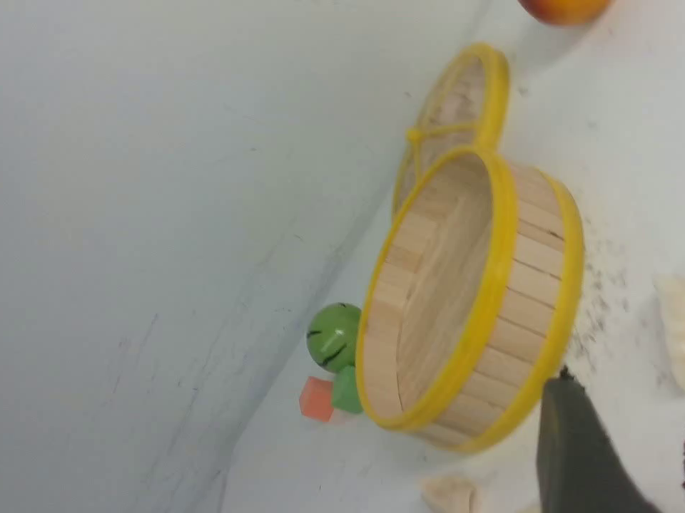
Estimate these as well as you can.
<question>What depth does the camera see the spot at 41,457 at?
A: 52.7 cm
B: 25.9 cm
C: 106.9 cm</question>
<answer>C</answer>
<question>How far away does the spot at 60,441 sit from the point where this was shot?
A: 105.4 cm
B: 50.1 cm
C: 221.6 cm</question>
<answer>A</answer>
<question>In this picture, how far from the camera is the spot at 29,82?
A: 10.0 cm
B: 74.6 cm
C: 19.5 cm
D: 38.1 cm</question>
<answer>B</answer>
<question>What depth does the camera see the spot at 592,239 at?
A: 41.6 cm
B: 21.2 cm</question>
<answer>A</answer>
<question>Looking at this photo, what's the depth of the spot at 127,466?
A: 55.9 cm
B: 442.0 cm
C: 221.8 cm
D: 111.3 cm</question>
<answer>D</answer>
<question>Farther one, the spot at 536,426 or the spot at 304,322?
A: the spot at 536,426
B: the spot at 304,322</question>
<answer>B</answer>
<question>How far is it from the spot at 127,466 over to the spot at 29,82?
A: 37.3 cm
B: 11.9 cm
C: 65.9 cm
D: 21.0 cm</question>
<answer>C</answer>
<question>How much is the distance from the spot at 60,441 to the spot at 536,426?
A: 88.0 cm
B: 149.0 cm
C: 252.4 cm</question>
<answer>A</answer>
